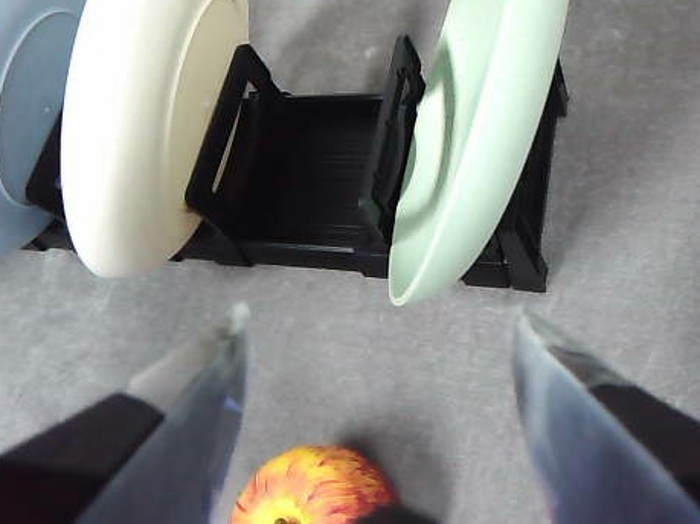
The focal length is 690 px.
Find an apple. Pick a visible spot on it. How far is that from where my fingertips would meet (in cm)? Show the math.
Where the fingertips would meet: pixel (382, 329), depth ≈ 13.4 cm
Apple: pixel (295, 512), depth ≈ 27.8 cm
Forward = object depth - fingertip depth = 27.8 - 13.4 = 14.4 cm
Right of the fingertips ≈ -3.5 cm
Down from the fingertips ≈ 10.1 cm
Distance = √(forward² + right² + down²) = √(14.4² + (-3.5)² + 10.1²) = 17.9 cm
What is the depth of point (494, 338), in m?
0.345
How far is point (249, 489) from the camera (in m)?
0.292
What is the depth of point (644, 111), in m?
0.370
